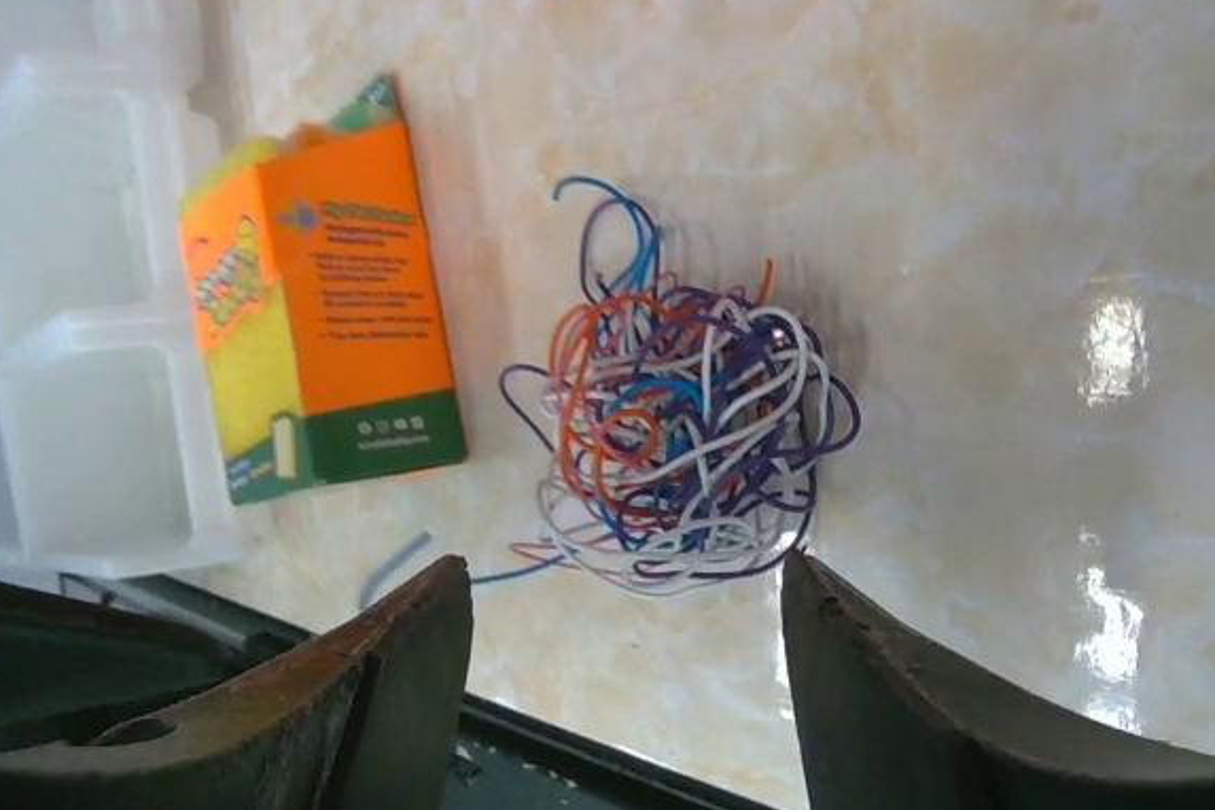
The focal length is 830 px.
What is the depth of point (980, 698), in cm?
8.4
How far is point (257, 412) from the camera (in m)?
0.300
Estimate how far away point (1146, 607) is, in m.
0.184
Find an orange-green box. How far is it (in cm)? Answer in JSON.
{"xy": [317, 306], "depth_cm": 28.9}
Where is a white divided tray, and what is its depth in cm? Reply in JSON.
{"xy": [94, 461], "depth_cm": 49.9}
